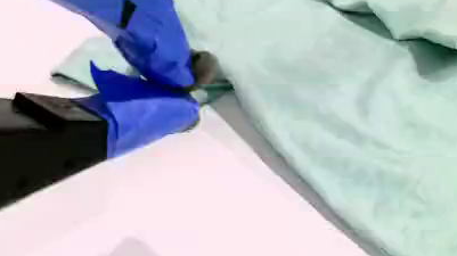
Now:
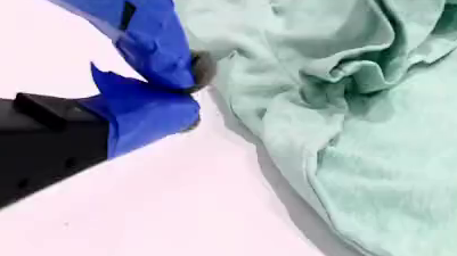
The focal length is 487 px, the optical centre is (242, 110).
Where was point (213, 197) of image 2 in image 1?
[205, 175]
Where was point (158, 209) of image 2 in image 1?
[150, 178]
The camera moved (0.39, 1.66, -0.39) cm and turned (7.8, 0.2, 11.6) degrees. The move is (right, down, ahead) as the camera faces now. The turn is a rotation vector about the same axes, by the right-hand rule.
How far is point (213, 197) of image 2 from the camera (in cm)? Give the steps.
Same point in image 1: (205, 175)
Lens distortion: too large to triangulate
Estimated depth: about 16.8 cm
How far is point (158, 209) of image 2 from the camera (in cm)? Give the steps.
Same point in image 1: (150, 178)
Lens distortion: too large to triangulate
Estimated depth: about 16.7 cm
